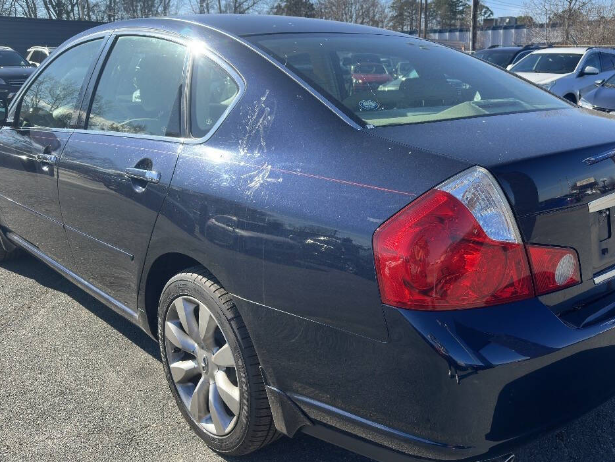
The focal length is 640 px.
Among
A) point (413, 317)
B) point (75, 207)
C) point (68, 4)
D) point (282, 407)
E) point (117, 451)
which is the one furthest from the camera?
point (68, 4)

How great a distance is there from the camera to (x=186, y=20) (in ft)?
9.91

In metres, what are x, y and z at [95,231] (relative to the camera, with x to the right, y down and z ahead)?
(-1.02, 0.00, 3.12)

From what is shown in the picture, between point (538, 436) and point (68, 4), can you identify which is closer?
point (538, 436)

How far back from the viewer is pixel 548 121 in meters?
2.34

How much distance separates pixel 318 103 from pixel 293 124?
11 cm

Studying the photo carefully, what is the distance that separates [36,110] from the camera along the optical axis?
390 centimetres

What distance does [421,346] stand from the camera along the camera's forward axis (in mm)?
1714

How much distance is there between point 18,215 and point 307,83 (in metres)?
2.53

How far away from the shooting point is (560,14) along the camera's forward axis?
36.8m

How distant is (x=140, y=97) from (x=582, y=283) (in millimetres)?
2110

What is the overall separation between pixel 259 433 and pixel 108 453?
28.8 inches

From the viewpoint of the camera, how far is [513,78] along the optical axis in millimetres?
3154

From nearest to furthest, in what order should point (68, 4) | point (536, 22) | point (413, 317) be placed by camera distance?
point (413, 317), point (536, 22), point (68, 4)

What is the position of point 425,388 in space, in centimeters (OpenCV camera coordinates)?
(33, 44, 174)

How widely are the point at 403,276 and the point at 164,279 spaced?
55.0 inches

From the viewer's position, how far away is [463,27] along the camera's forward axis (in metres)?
72.1

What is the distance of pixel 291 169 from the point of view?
2124 millimetres

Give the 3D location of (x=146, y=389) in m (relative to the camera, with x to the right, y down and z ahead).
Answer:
(-0.80, 0.78, 3.15)

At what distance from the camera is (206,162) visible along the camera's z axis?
243 centimetres

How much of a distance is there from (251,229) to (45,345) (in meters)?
2.09

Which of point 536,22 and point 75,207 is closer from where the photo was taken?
point 75,207

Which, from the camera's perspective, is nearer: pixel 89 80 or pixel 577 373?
pixel 577 373
